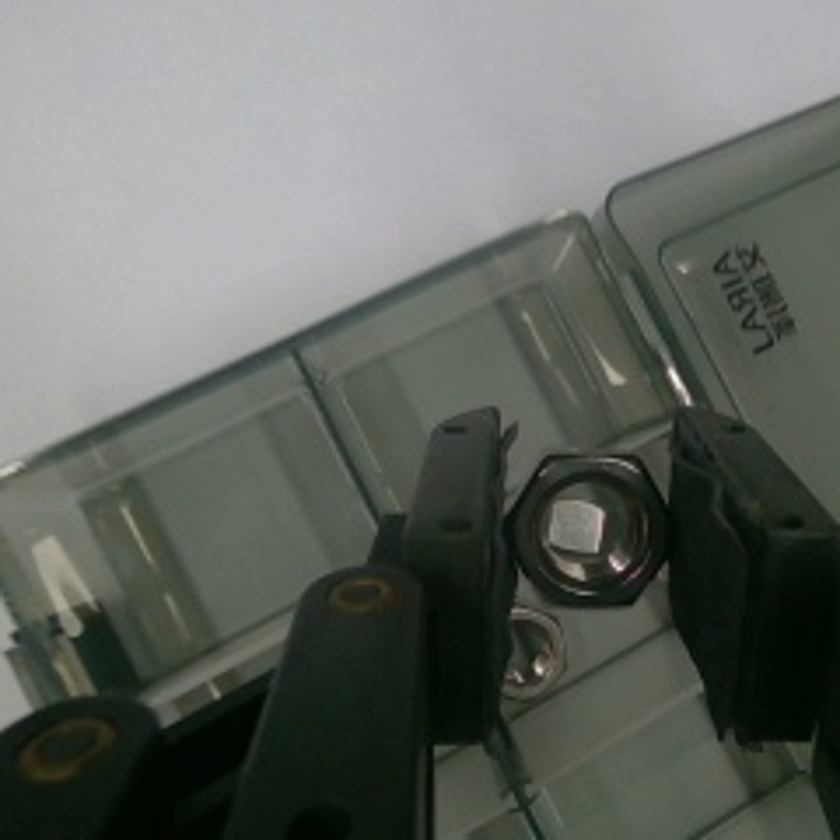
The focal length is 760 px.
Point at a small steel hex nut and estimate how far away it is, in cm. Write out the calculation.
Pixel: (586, 523)
Endpoints: (588, 456), (588, 603)
Apparent size = 603 − 456 = 147 px
Real size ≈ 1.7 cm
Distance = focal length × real size ÷ apparent size = 760 × 1.7 ÷ 147 = 8.8 cm
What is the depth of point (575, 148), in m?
0.198
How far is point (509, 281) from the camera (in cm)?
19.1
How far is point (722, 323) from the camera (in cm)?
18.3
